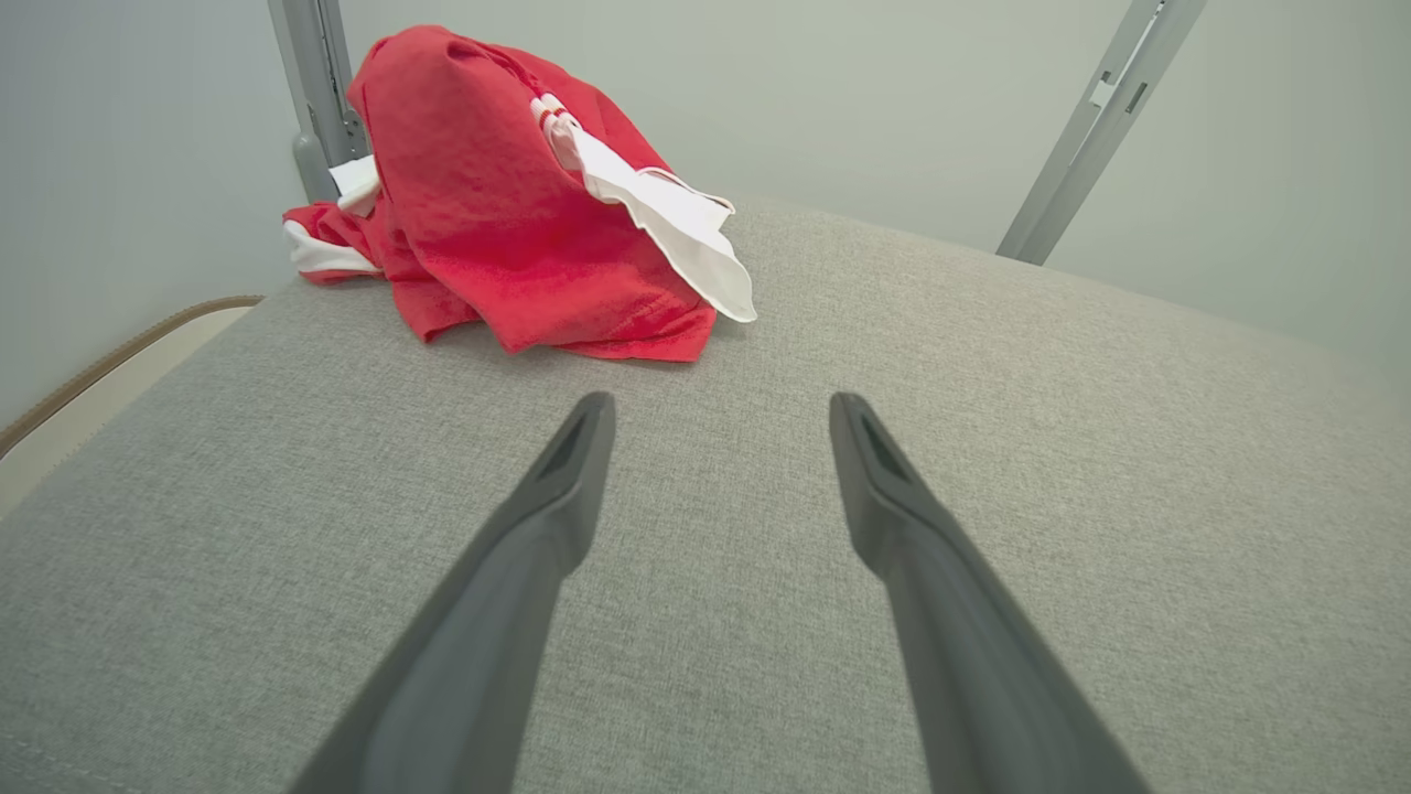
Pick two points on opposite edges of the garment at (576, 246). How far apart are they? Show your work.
Physical size ≈ 16.7 cm
Opposite edges: (371, 144), (714, 315)
Apparent size = √((714 - 371)² + (315 - 144)²) = 383 px
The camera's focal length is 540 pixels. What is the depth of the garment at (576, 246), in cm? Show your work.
Distance = focal length × physical size / apparent size = 540 × 16.7 / 383 = 23.5 cm
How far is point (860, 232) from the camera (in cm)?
45.1
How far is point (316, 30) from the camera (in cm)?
67.2
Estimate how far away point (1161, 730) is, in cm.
18.8
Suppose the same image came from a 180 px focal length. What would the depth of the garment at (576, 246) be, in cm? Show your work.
Distance = focal length × physical size / apparent size = 180 × 16.7 / 383 = 7.8 cm
